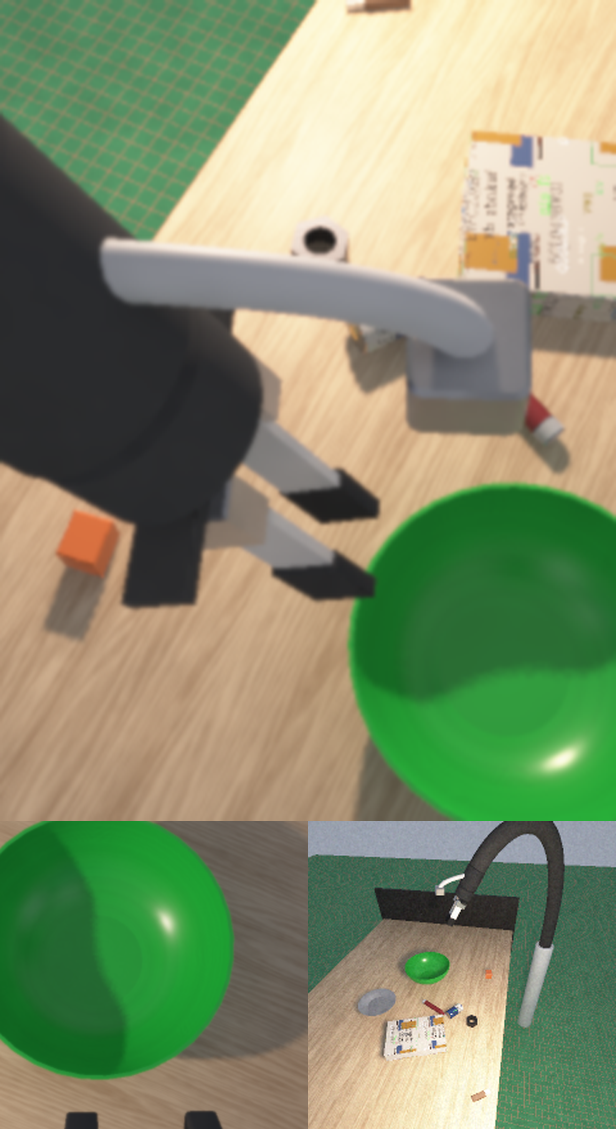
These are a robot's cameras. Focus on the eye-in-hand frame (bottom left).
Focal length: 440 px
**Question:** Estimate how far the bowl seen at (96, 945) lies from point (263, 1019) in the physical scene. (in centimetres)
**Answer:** My estimate is 15.9 centimetres.

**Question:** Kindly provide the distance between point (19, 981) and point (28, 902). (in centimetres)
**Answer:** Close to 6.5 centimetres.

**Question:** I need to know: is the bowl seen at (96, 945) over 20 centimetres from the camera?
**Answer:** yes

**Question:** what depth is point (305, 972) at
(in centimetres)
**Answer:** Close to 40.6 centimetres.

